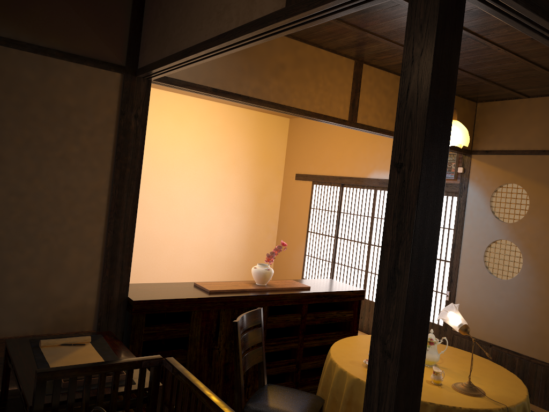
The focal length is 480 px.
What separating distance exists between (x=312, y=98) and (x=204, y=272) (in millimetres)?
4313

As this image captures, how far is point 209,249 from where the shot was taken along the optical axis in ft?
24.8

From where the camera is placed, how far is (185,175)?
23.7ft

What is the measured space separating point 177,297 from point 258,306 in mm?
684

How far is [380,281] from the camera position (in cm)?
130

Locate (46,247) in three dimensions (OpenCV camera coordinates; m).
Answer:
(-1.40, 0.34, 2.91)

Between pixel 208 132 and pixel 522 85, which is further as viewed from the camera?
pixel 208 132

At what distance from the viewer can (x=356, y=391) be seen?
9.69 ft

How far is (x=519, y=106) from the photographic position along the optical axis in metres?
5.00

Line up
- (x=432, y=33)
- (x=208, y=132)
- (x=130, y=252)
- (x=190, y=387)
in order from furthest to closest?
(x=208, y=132), (x=130, y=252), (x=190, y=387), (x=432, y=33)

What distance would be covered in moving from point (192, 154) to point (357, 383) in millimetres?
4991

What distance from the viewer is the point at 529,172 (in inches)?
191

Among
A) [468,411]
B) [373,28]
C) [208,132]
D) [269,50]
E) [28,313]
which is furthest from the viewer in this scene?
[208,132]

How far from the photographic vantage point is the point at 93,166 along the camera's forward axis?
3.04 m

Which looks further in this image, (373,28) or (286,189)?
(286,189)

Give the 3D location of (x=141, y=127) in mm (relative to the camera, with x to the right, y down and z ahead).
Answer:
(-890, -435, 3188)

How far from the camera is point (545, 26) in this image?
5.20ft

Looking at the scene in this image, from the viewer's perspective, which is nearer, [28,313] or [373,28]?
[28,313]

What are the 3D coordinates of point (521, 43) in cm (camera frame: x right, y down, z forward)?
(178, -107, 342)

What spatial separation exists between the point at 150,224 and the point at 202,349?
3782 millimetres

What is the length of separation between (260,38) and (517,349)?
4.34 meters

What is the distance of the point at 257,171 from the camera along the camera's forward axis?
7976mm

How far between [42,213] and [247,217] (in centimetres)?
514
